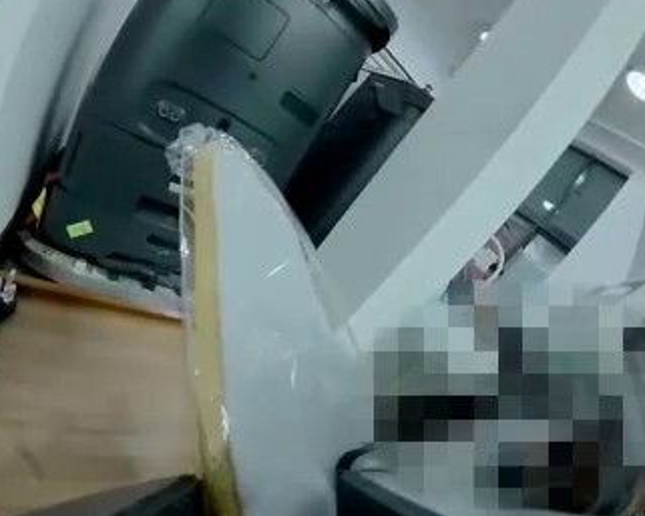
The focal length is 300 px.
the point at (348, 296) depth estimate: 72cm
the point at (505, 239) ↔ the point at (493, 129) distance: 651cm
viewer distance to the point at (49, 442): 14cm
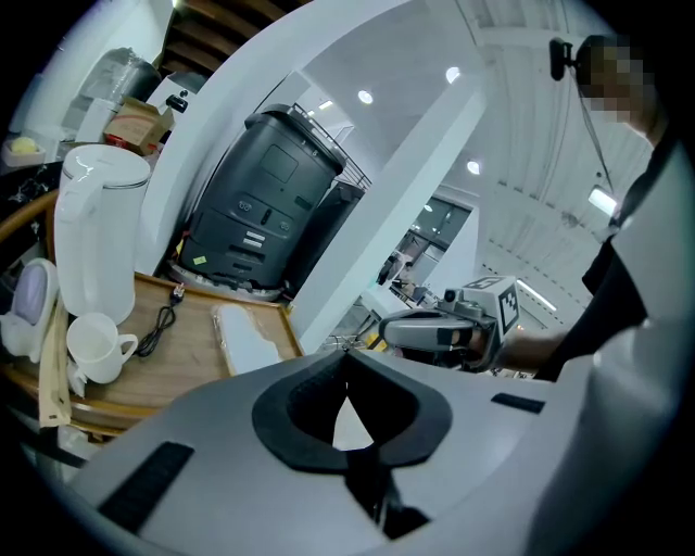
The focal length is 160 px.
the point at (263, 307) depth estimate: 47cm
the slippers near (244, 337) ↔ the point at (263, 307) distance: 16cm
viewer distance to the point at (217, 148): 69cm
